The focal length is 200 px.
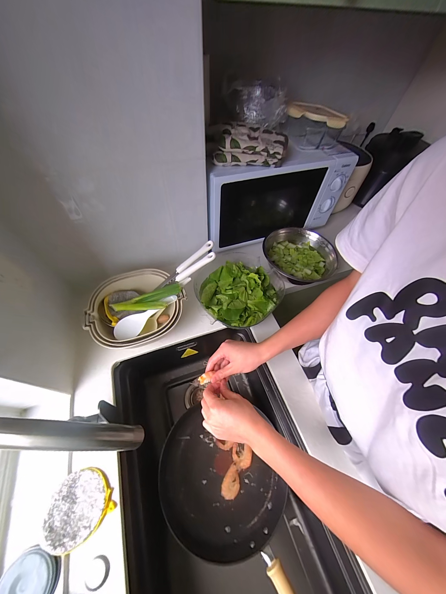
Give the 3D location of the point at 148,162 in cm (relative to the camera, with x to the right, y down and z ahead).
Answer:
(-16.2, -29.4, 44.6)

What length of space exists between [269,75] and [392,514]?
956 millimetres

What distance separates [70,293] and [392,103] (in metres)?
1.601

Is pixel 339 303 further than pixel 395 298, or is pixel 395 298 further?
pixel 339 303

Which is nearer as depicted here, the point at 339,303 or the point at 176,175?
the point at 339,303

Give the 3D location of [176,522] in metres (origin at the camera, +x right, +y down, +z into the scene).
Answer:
(-0.109, 0.530, 0.478)

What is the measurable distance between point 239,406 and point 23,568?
1.404 feet

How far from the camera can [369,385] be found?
32.7 centimetres

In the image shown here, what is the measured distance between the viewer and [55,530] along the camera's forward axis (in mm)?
358

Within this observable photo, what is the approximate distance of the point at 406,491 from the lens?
0.255m

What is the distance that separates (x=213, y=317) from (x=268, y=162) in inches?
17.28

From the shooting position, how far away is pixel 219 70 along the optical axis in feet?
1.628

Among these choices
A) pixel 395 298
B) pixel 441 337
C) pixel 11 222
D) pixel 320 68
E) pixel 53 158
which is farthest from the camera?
pixel 320 68

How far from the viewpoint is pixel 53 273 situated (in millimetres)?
591

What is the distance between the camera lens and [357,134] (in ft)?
3.341

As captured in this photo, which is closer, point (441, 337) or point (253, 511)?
point (441, 337)

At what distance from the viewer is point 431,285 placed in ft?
0.739

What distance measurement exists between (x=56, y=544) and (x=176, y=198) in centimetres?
72.9

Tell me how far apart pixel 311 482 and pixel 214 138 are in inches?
29.62

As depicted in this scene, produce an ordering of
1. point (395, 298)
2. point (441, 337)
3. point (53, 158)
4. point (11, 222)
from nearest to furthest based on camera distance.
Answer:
point (441, 337) < point (395, 298) < point (53, 158) < point (11, 222)

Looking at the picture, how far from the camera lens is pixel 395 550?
0.755 ft

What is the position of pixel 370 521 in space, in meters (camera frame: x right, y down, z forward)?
(0.180, 0.275, 0.250)

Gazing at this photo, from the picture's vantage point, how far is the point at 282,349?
43.1 cm
